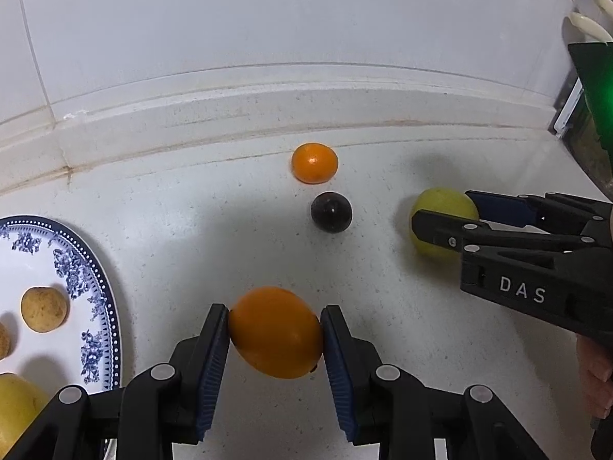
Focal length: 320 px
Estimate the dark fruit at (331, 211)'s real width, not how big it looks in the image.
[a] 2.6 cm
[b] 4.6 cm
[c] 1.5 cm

[a]

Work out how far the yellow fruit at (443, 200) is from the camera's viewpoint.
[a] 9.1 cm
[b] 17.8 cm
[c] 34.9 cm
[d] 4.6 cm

[b]

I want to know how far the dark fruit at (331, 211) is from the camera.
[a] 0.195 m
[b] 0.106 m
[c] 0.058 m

[a]

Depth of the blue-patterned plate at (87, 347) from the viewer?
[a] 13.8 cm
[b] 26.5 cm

[a]

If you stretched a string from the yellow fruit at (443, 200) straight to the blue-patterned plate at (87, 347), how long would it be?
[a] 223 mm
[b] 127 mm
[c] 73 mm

[a]

